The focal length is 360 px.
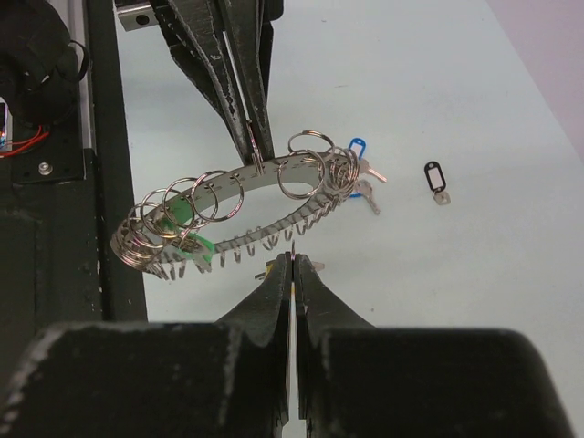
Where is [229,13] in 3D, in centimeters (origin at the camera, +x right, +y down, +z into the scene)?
(-2.4, -7.5, 12.8)

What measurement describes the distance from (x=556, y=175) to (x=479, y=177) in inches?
5.84

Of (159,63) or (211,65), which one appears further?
(159,63)

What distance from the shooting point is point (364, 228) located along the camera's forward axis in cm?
46.4

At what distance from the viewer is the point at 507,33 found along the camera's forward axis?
68.6 cm

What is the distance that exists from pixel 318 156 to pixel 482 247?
415 millimetres

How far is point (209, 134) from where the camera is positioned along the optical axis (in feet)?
1.547

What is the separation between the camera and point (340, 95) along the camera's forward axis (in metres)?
0.544

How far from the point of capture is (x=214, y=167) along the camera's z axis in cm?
45.5

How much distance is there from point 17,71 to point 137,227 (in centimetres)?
28.4

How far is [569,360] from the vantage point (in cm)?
45.1

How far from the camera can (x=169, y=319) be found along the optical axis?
37.4cm

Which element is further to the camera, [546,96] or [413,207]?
[546,96]

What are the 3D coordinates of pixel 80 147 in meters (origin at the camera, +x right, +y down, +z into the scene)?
(-0.255, -0.088, 0.419)

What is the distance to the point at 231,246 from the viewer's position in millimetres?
174

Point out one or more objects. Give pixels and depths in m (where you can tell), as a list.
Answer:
- blue-tagged key [357, 145]
- green-tagged key [195, 246]: 0.167 m

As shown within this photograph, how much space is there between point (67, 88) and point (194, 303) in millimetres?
300

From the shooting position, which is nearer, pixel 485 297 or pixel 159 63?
pixel 485 297
